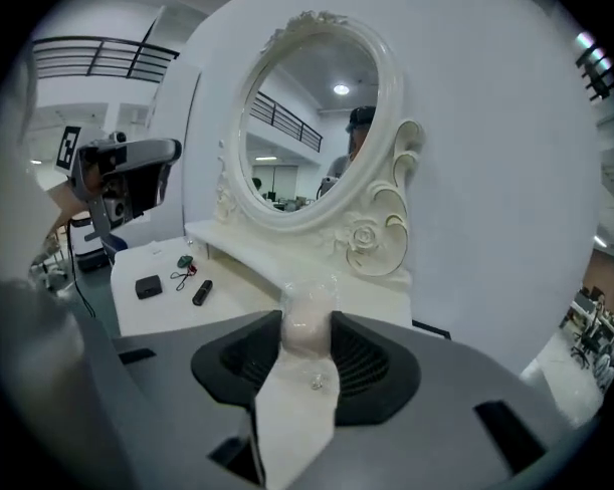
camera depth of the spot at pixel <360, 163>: 25.3 centimetres.
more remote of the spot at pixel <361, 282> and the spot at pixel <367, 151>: The spot at pixel <361, 282>.
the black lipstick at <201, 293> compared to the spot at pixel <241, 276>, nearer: The black lipstick at <201, 293>.
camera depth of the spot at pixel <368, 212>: 27.7 centimetres.
